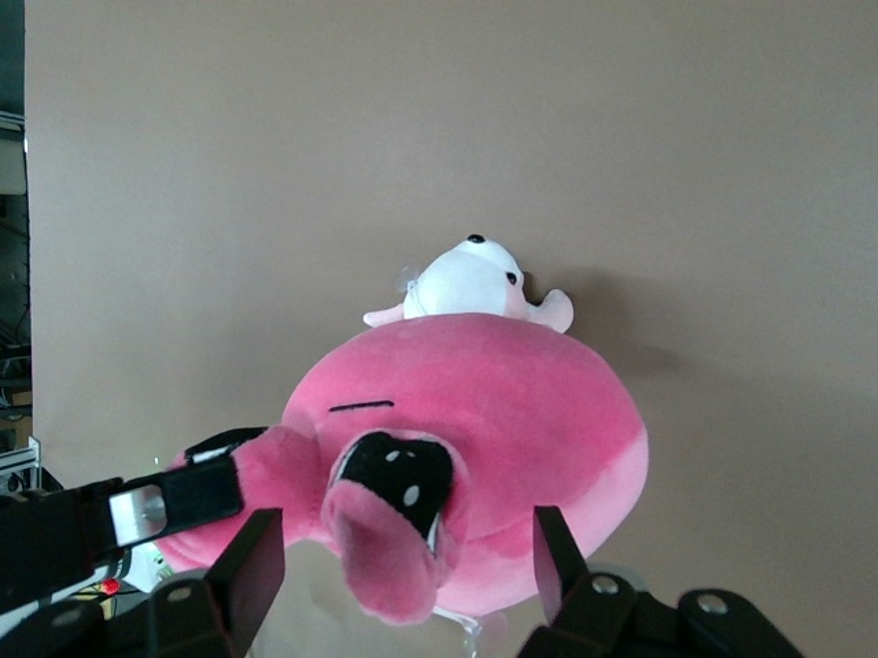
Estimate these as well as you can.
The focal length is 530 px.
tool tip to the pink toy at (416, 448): 2.9 cm
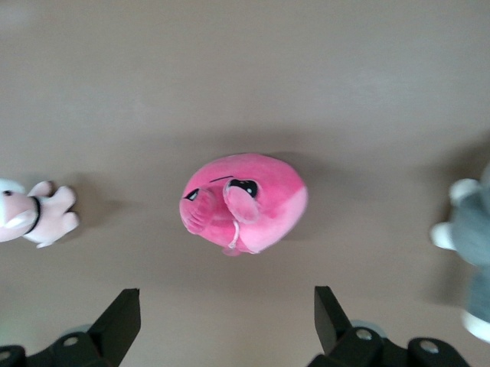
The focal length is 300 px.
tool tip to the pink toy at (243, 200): 17.2 cm
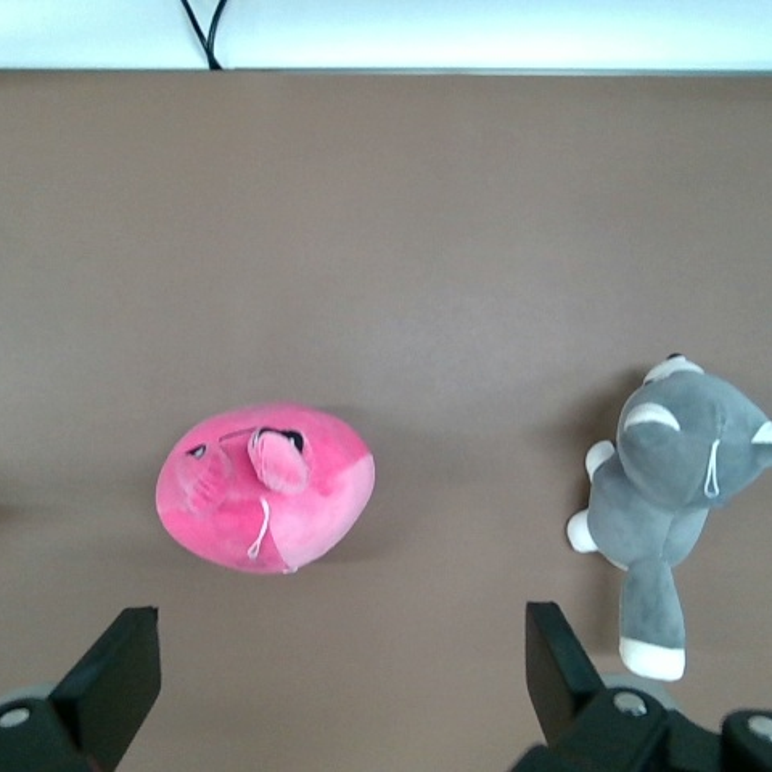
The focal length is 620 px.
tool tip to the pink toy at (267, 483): 29.0 cm
